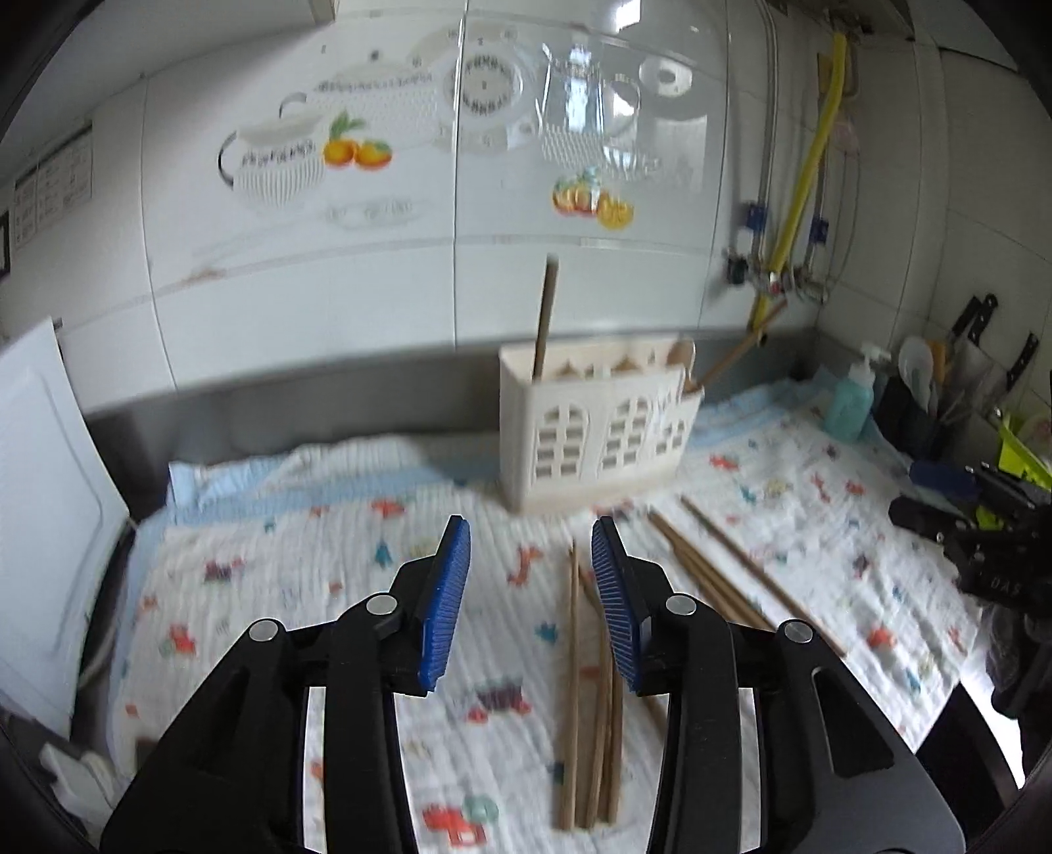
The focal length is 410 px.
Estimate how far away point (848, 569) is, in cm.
30.0
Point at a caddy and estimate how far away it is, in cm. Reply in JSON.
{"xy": [592, 434], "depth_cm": 33.0}
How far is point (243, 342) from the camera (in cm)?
32.9
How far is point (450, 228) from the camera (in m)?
0.352
